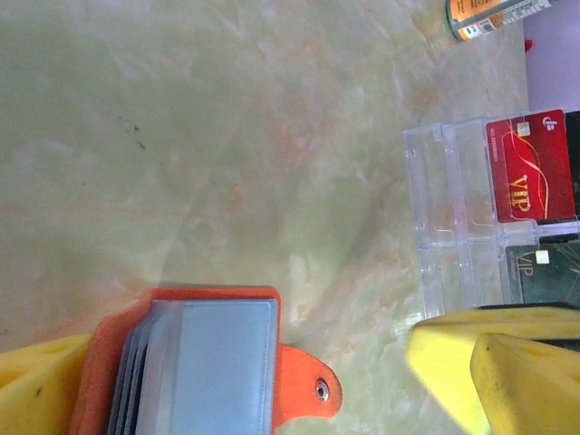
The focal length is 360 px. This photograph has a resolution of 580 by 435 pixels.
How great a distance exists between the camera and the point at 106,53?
0.475 ft

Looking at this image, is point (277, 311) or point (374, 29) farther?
point (374, 29)

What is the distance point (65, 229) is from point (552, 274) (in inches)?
13.43

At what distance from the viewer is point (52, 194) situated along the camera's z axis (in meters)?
0.129

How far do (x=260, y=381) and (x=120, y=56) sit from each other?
161 mm

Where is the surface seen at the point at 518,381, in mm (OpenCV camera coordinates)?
(47, 34, 73)

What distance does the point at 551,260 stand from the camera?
29.0cm

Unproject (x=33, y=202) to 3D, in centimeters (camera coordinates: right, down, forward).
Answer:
(-9.1, -0.5, 12.5)

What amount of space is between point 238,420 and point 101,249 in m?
0.098

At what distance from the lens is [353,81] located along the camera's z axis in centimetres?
25.7

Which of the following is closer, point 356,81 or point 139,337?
point 139,337

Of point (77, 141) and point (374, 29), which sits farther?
point (374, 29)

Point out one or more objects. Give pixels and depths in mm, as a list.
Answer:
- black card [544, 272]: 292 mm

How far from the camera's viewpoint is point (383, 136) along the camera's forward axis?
278 millimetres

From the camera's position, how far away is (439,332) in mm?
130

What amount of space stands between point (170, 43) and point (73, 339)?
0.447ft

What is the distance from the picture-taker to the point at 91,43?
14.1 centimetres

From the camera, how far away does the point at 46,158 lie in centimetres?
12.8
